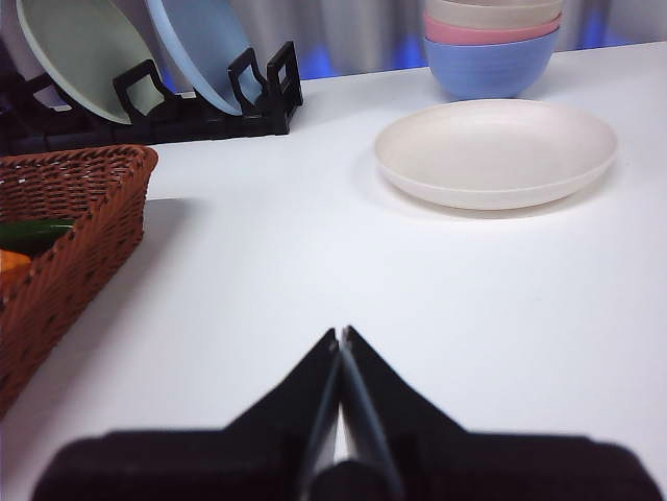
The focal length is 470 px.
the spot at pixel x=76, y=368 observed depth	283 mm
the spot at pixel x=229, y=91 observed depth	588 mm
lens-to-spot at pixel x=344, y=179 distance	454 mm
